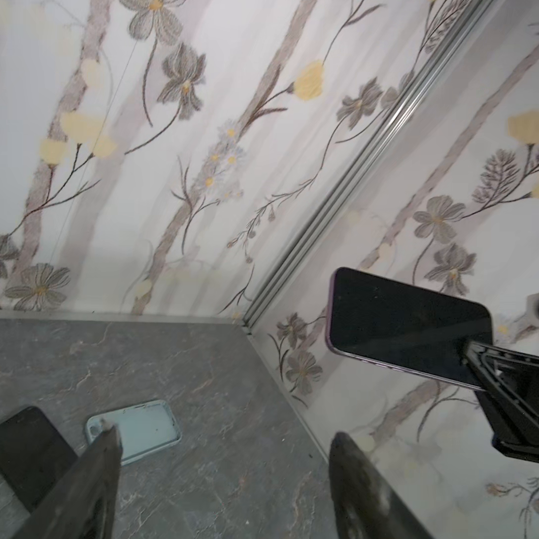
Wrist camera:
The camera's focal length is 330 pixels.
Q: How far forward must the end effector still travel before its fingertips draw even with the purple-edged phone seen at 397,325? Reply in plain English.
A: Moving straight along its axis, the tool tip reaches the level of the purple-edged phone seen at 397,325 after 15.6 cm.
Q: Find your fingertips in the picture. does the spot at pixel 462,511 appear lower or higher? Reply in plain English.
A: In the picture, the spot at pixel 462,511 appears lower than the fingertips.
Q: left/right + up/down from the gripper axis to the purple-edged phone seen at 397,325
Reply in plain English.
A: The in-plane displacement from the gripper axis to the purple-edged phone seen at 397,325 amounts to 14.4 cm to the right and 8.3 cm down.
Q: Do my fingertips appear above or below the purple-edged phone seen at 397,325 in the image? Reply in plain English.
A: The fingertips appear below the purple-edged phone seen at 397,325 in the image.
